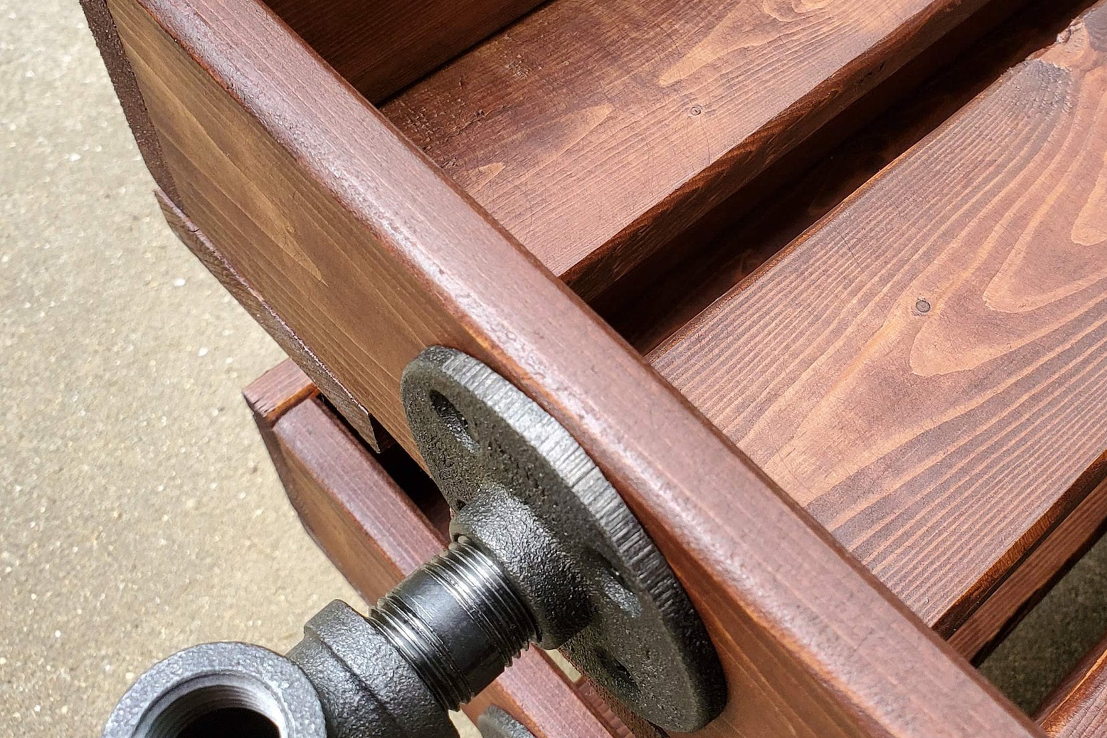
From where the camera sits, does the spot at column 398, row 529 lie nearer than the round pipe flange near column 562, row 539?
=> no
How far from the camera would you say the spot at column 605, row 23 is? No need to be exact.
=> 586 mm
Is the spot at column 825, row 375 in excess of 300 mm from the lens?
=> yes
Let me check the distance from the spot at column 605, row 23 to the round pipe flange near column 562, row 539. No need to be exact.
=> 221 mm
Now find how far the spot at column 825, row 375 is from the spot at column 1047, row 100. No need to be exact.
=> 105 mm
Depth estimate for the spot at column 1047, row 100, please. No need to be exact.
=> 548 mm
